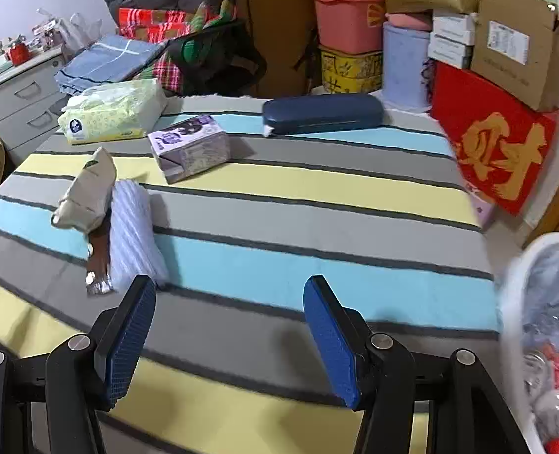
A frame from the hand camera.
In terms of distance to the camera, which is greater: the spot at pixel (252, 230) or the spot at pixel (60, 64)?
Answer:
the spot at pixel (60, 64)
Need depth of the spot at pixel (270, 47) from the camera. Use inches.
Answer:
approximately 34.9 inches
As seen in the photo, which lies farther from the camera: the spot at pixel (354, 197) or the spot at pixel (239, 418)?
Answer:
the spot at pixel (354, 197)
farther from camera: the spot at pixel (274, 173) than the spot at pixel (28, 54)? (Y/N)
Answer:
N
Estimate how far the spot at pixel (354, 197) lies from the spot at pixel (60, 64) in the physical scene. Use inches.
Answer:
approximately 44.9 inches
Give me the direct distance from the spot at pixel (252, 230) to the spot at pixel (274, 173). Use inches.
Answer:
approximately 2.9 inches
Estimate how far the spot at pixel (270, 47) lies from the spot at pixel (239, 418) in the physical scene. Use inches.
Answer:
approximately 40.0 inches
